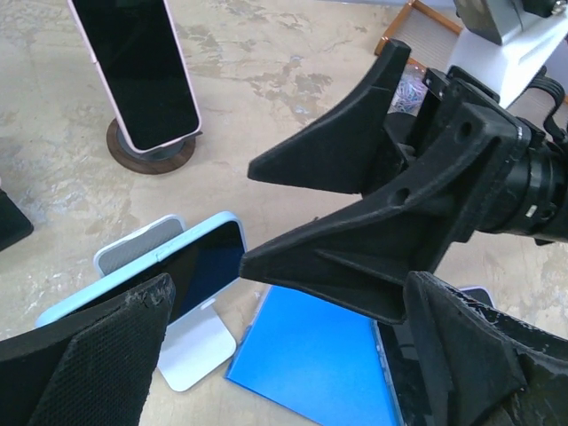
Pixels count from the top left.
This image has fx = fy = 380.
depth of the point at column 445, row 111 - 0.17 meters
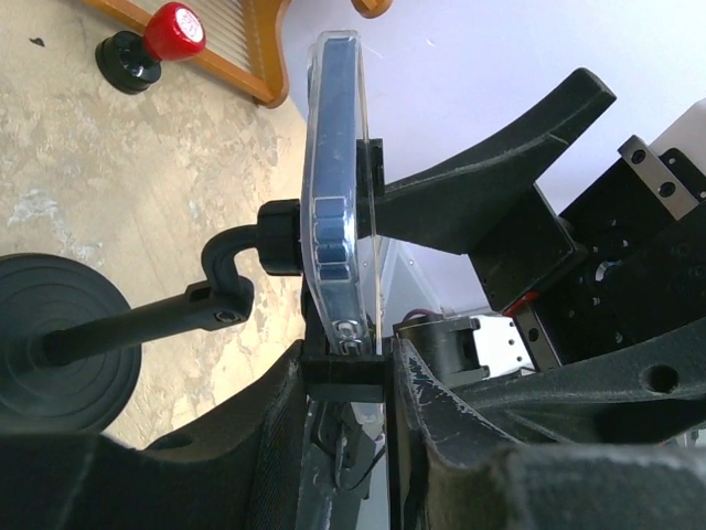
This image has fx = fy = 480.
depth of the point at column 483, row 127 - 0.62 meters
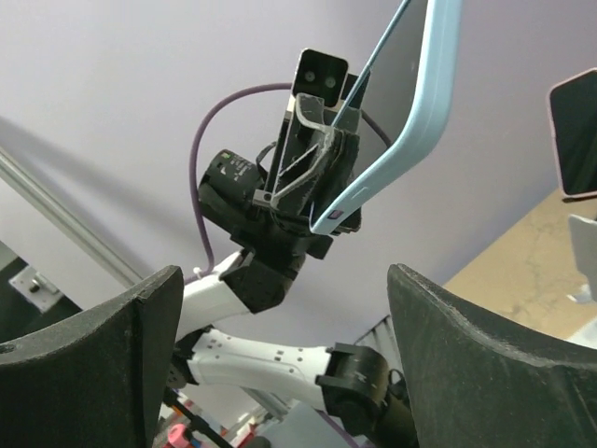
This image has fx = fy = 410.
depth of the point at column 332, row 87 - 0.34 meters
